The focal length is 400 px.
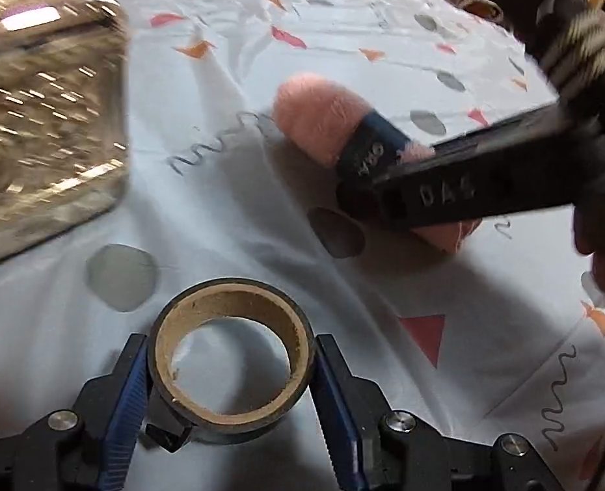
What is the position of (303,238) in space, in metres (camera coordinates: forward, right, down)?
(0.177, 0.000, -0.003)

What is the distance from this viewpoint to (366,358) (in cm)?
14.8

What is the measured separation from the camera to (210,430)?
0.100 m

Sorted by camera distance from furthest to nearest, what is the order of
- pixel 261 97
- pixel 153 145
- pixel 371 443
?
pixel 261 97
pixel 153 145
pixel 371 443

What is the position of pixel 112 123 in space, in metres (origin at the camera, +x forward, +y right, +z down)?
(0.125, -0.066, -0.044)

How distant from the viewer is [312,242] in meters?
0.176

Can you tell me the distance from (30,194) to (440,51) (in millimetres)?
402

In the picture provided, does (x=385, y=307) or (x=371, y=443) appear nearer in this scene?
(x=371, y=443)

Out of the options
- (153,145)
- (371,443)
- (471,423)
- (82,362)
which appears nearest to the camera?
(371,443)

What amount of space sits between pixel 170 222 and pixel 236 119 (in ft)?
0.281

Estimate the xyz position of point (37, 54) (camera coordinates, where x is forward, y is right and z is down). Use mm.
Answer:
(85, -73, -55)

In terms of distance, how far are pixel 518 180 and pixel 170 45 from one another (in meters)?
0.256

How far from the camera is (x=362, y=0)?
39.4 cm

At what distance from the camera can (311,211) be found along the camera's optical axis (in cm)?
18.8

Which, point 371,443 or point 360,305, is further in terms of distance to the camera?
point 360,305

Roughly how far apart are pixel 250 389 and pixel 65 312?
0.238 feet

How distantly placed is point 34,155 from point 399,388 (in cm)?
15.4

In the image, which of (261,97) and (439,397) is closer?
(439,397)

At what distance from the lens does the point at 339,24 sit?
1.136 feet

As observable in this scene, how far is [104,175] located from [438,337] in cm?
15.2

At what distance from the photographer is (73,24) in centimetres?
8.8

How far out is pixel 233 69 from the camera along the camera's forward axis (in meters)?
0.254

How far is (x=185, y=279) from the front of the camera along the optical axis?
0.148 metres
